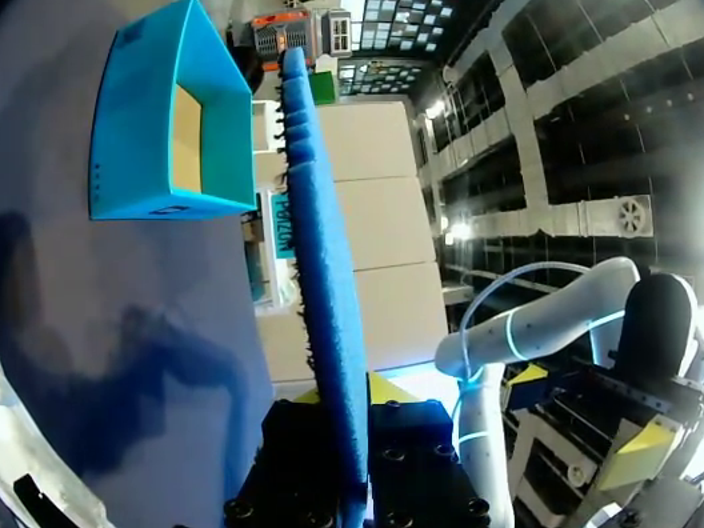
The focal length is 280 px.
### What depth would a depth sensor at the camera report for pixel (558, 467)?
10.9 ft

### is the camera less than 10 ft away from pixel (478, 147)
no

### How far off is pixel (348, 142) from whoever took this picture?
7.8 ft

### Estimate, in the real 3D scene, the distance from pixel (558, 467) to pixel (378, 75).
33.7 ft

